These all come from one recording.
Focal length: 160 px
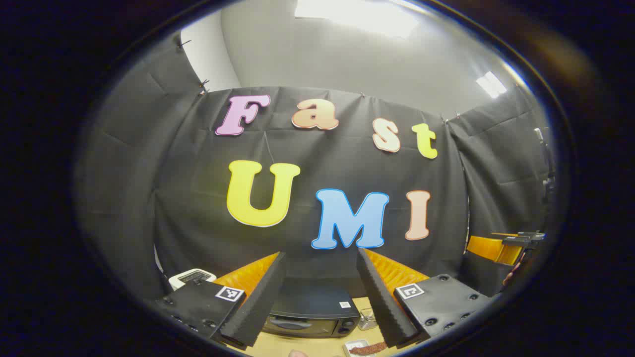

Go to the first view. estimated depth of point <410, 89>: 1.7m
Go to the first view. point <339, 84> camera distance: 1.9m
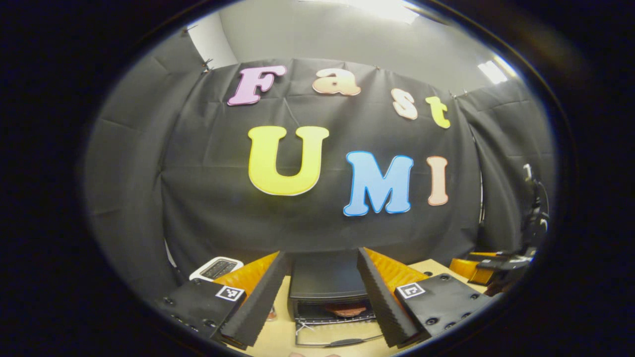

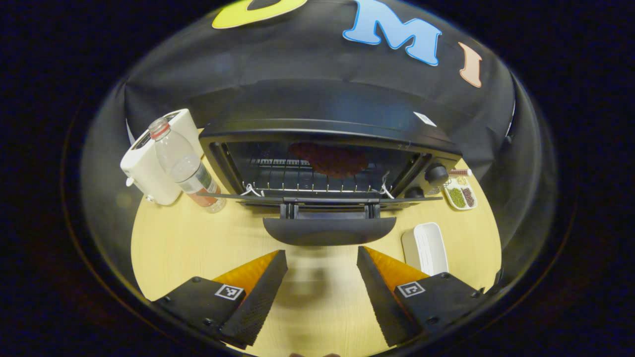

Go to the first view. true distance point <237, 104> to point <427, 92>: 2.5m
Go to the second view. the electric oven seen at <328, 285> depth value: 0.3m
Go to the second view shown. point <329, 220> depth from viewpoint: 0.6m
